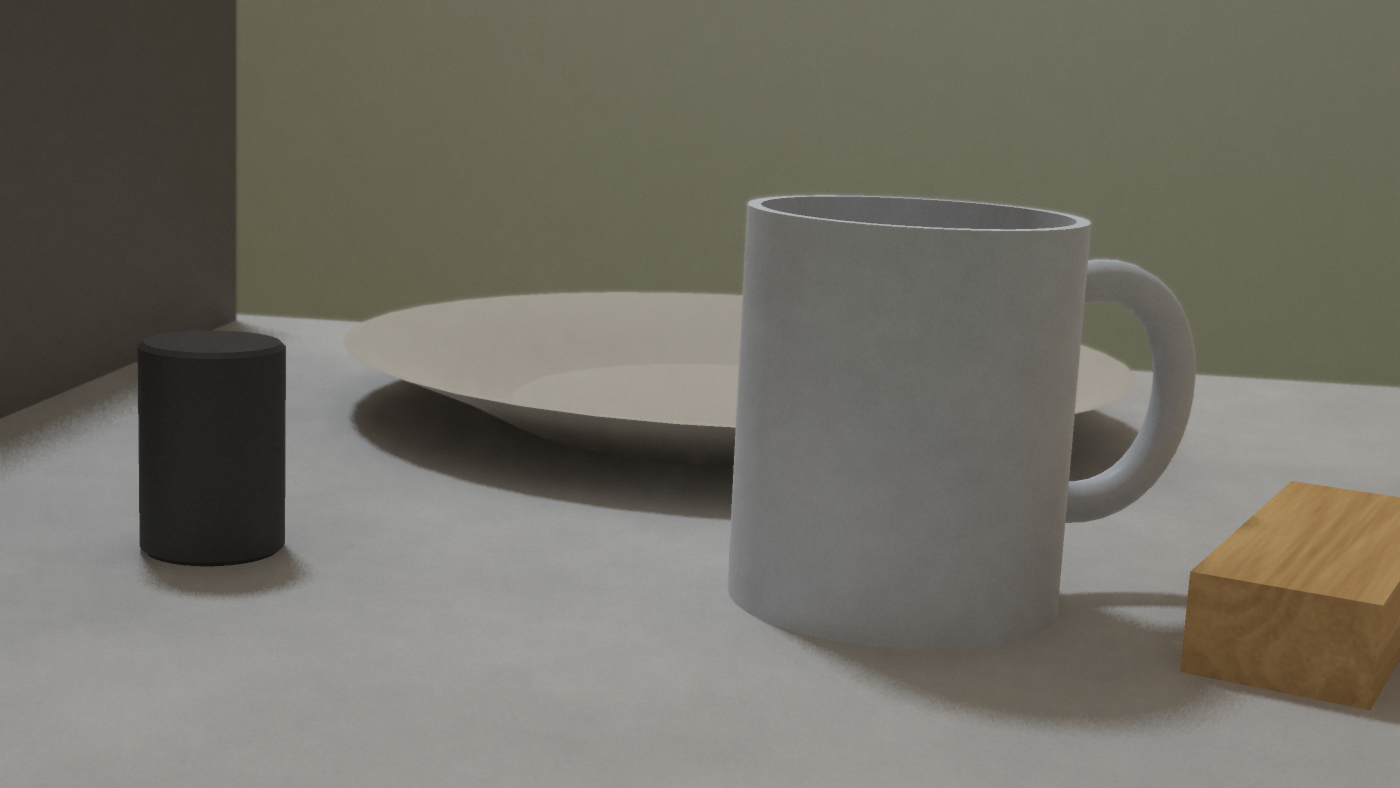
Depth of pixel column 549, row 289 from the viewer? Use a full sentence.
The camera's distance to pixel column 549, row 289 comes out to 3374 mm.
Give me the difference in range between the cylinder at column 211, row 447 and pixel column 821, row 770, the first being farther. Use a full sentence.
The front-to-back separation from pixel column 821, row 770 back to the cylinder at column 211, row 447 is 97 mm.
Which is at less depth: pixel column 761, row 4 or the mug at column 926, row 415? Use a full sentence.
Measured from the camera, the closer of pixel column 761, row 4 and the mug at column 926, row 415 is the mug at column 926, row 415.
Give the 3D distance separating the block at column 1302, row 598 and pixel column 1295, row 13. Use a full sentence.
The distance of the block at column 1302, row 598 from pixel column 1295, row 13 is about 2740 mm.
